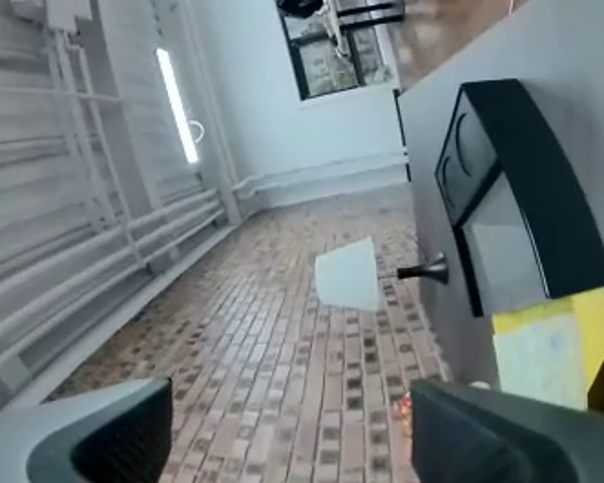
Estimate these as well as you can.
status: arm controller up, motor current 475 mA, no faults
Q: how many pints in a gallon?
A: 8 pints
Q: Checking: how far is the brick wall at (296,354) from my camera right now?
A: I'd estimate 97.3 centimeters.
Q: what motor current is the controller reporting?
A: The motor current is 475 mA.
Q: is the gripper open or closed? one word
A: Open
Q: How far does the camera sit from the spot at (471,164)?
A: Roughly 31.9 centimeters from the viewpoint.
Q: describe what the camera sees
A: A sideways view of a room with a brick wall, a white wall with a window, pipes along the ceiling, and a grey surface holding a black object and a small white-shaded item, with two dark gripper fingers in front.
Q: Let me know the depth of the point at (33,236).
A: I'd say 137.2 centimeters.
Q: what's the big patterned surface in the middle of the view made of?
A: It looks like it's made of brick.
